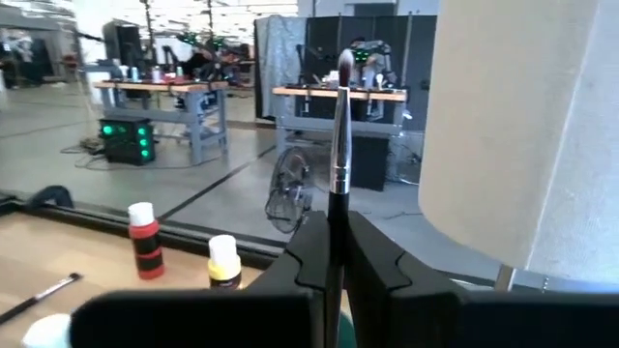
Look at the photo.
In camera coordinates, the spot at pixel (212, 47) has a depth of 359.2 cm.
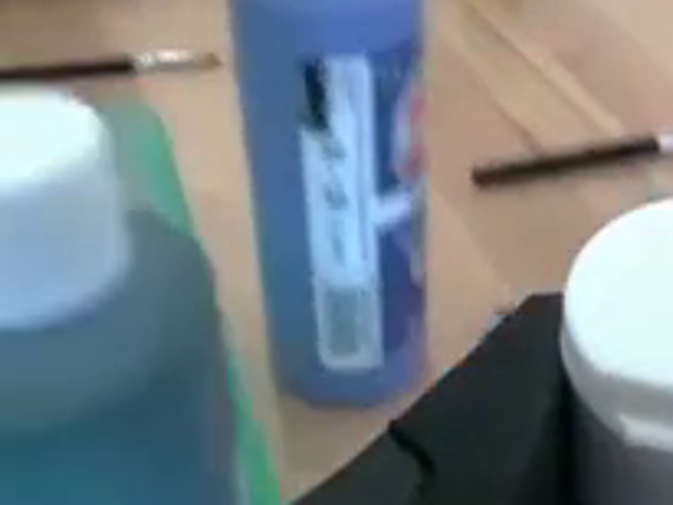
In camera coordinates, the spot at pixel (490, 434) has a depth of 7.5 cm.
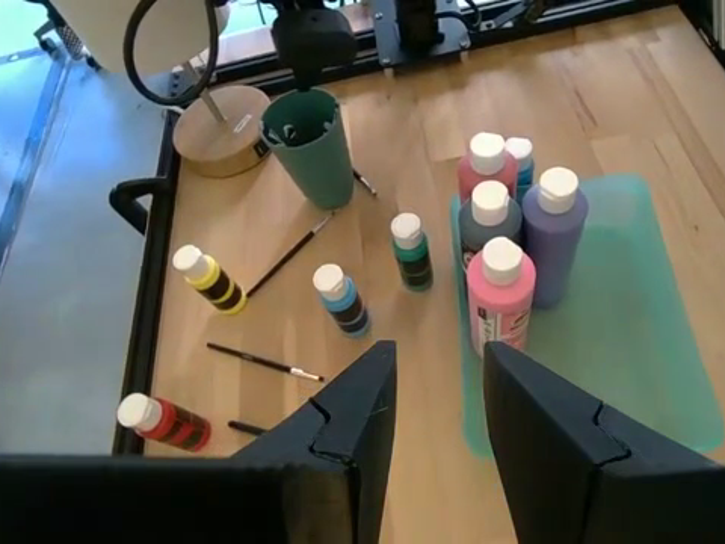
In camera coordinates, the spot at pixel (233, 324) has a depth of 54.3 cm.
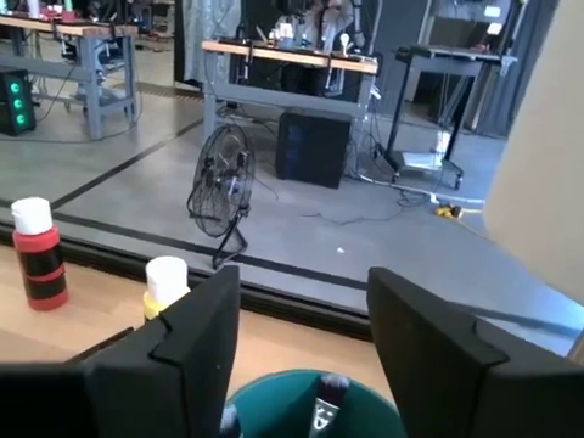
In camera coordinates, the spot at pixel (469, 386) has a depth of 6.4 cm.
